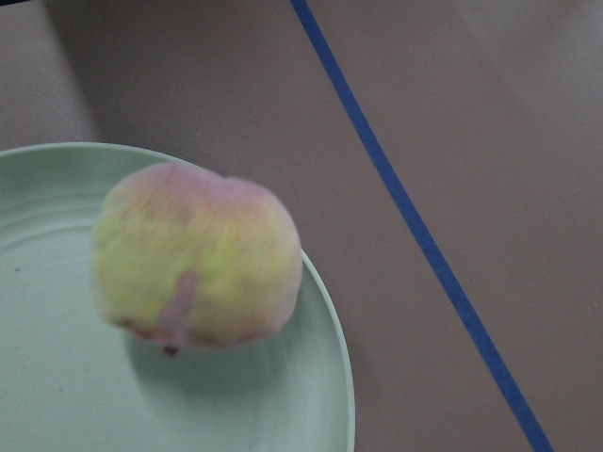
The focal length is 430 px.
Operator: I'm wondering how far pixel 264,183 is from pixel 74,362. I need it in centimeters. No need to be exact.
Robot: 13 centimeters
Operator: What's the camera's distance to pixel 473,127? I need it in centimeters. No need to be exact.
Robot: 28 centimeters
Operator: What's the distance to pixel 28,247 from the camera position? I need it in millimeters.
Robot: 204 millimeters
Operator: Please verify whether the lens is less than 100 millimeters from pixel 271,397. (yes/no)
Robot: no
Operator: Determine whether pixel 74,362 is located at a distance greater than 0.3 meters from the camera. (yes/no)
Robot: no
